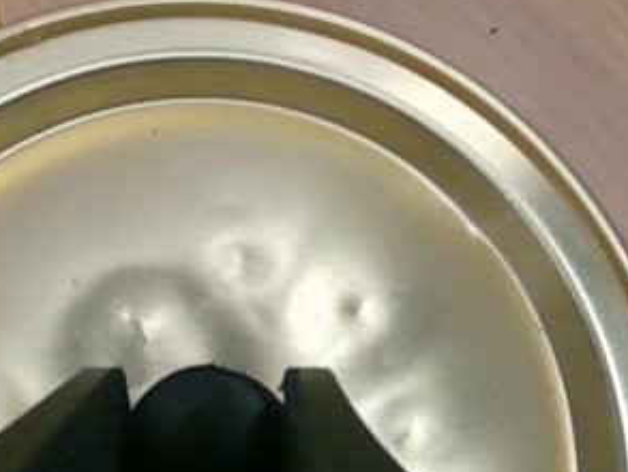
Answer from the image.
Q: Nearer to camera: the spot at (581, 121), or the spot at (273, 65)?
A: spot at (273, 65)
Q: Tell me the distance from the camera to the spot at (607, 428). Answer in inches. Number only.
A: 6.2
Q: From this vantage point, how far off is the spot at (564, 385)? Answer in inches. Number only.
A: 6.4
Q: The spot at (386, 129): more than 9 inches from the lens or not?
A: No
